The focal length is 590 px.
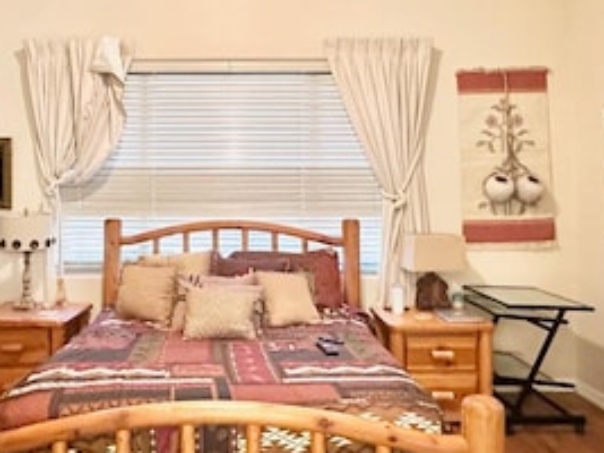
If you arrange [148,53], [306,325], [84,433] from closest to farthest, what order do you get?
[84,433] → [306,325] → [148,53]

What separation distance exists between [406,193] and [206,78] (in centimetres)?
143

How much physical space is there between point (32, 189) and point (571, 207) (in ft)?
11.1

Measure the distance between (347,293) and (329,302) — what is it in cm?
27

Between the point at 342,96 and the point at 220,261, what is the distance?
4.14 feet

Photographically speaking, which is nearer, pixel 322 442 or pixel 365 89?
pixel 322 442

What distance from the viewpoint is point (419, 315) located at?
3365mm

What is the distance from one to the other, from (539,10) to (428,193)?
1349 millimetres

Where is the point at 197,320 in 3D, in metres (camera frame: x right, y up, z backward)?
(-0.50, -0.42, -2.77)

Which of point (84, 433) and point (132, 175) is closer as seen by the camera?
point (84, 433)

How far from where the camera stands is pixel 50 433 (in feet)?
5.27

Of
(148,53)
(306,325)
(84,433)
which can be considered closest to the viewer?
(84,433)

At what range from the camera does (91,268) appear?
3630 mm

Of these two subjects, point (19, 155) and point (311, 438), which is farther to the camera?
point (19, 155)

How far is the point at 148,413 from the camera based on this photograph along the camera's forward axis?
5.34 ft

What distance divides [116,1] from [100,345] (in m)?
2.18

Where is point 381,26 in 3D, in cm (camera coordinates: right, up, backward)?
(48, 127, -370)

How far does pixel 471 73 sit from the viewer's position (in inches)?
149

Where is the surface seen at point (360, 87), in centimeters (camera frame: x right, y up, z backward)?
(34, 87, -363)

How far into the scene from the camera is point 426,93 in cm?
374

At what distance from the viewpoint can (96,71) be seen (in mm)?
3420

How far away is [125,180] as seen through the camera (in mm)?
3619

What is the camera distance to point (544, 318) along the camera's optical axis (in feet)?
12.0
